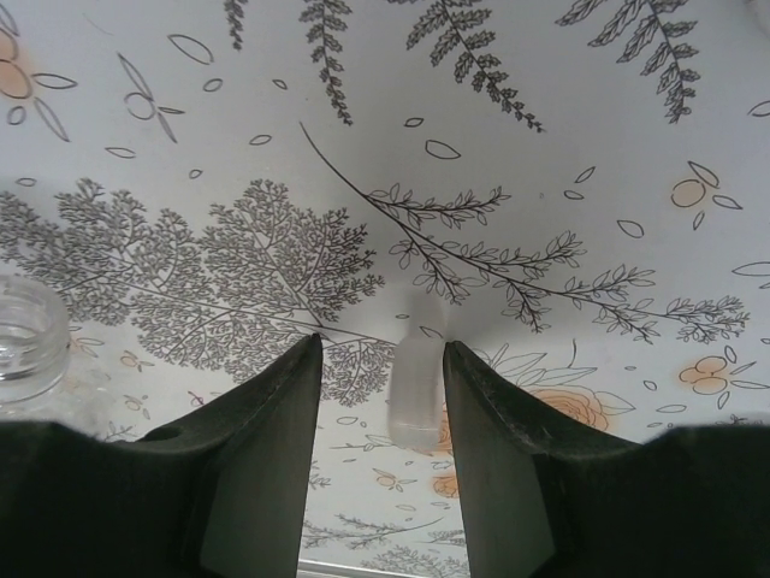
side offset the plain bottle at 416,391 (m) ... 0.011 to the right
